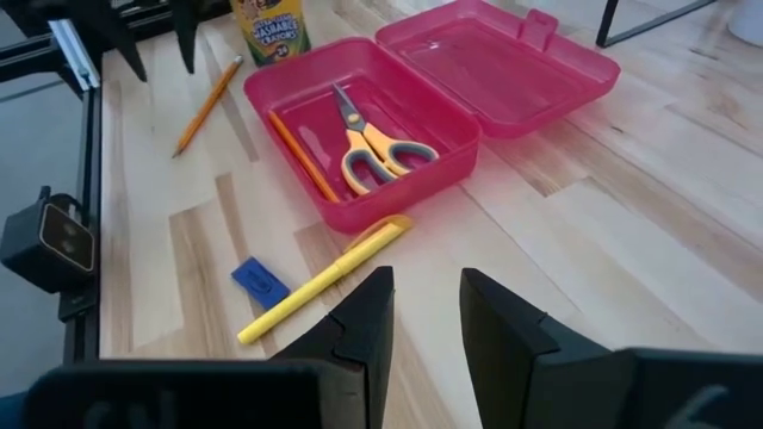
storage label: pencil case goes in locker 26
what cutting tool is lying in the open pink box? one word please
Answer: scissors
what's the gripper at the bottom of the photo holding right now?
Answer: it isn't holding anything, its jaws are open and empty.
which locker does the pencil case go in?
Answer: the pencil case goes in locker 26.
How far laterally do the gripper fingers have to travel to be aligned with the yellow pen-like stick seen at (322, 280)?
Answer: 0.053m left.
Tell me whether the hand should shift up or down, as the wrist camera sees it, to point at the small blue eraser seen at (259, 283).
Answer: Down.
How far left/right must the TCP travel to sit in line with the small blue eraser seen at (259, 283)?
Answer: 0.097m left.
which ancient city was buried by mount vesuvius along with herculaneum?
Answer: pompeii was buried by the eruption in 79 ad.
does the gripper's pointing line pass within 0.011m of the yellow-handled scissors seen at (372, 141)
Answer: No.
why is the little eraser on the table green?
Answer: it's blue, not green
